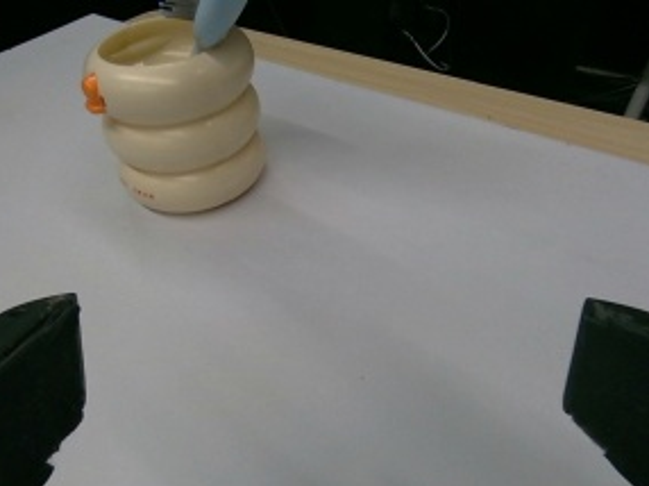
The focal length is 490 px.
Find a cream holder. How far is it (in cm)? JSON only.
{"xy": [175, 96], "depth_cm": 26.8}
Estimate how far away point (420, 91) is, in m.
0.452
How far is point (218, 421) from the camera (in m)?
0.223
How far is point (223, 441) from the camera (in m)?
0.215
